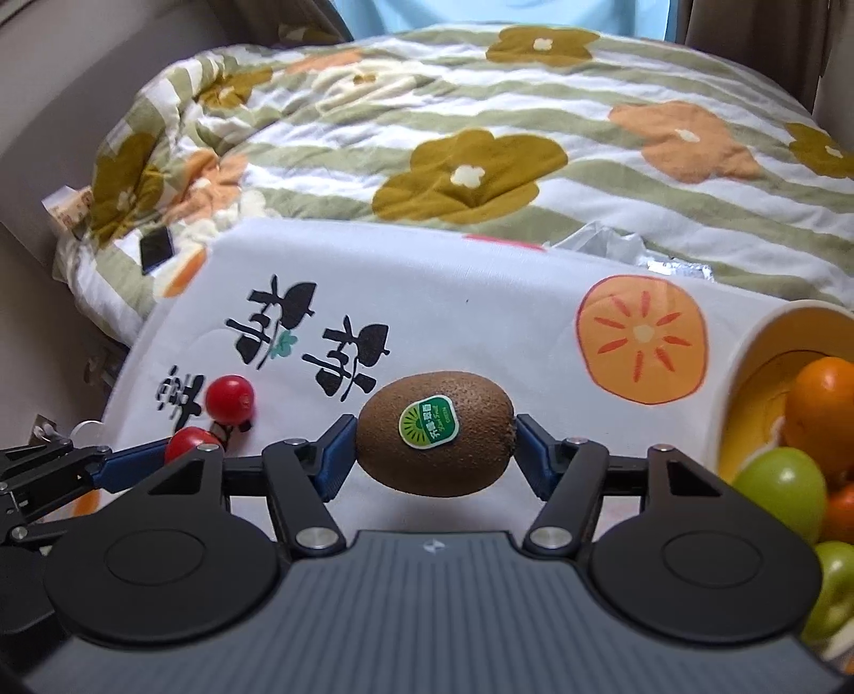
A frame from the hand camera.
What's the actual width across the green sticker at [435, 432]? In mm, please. It measures about 18 millimetres.
